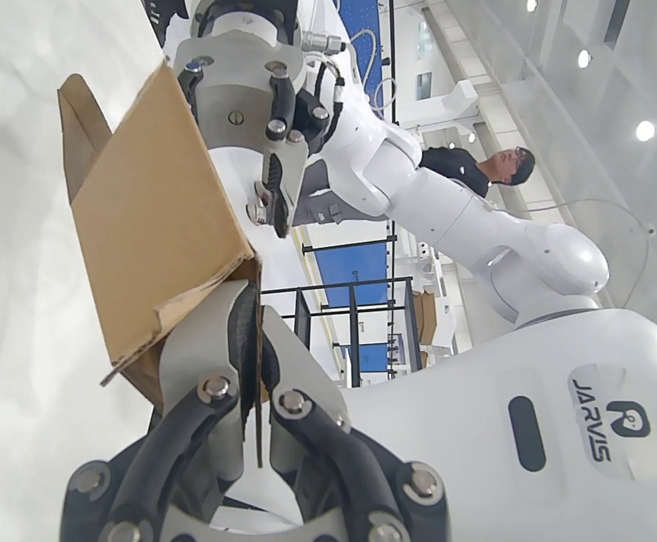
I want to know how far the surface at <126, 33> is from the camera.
about 40.3 centimeters
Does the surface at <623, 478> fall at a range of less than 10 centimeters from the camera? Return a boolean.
false
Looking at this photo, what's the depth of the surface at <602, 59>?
about 403.1 centimeters
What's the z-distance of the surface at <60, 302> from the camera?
about 25.7 centimeters
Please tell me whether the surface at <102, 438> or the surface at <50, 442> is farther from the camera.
the surface at <102, 438>
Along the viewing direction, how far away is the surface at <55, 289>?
about 25.4 centimeters
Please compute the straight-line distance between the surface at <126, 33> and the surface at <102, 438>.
about 47.9 centimeters
